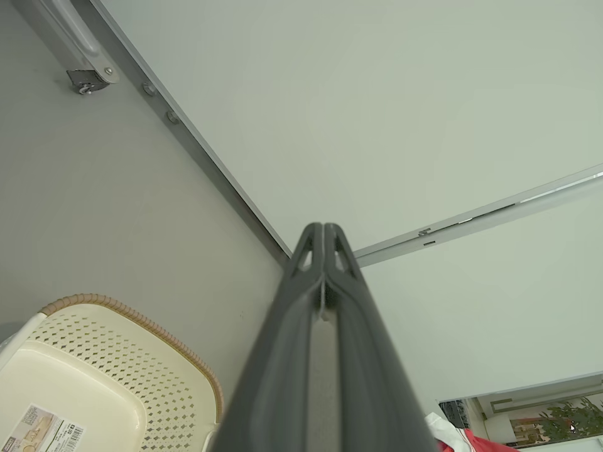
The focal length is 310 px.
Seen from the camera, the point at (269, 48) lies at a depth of 63.6 cm.
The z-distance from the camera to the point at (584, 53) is 56.1 cm.
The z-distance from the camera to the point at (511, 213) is 81.3 cm.
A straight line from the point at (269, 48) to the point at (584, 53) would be 64.1 cm long.
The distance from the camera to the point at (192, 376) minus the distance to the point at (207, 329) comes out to -21.8 cm.
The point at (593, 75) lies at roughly 58.2 cm from the camera.
